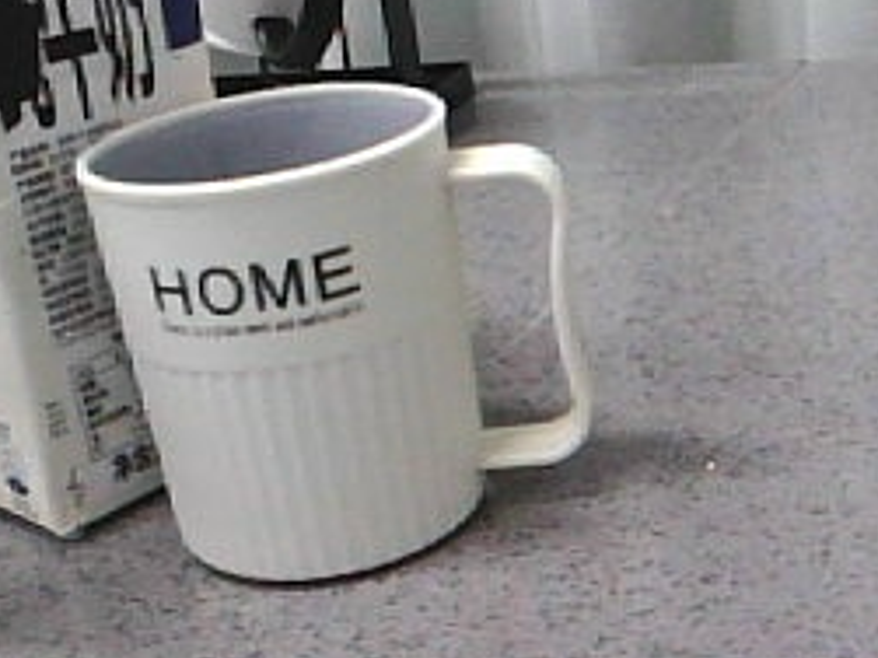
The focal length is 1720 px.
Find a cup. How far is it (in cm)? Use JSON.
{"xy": [278, 229], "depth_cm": 34.9}
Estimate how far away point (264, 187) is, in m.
0.345
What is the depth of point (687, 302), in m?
0.523
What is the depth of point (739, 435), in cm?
43.4
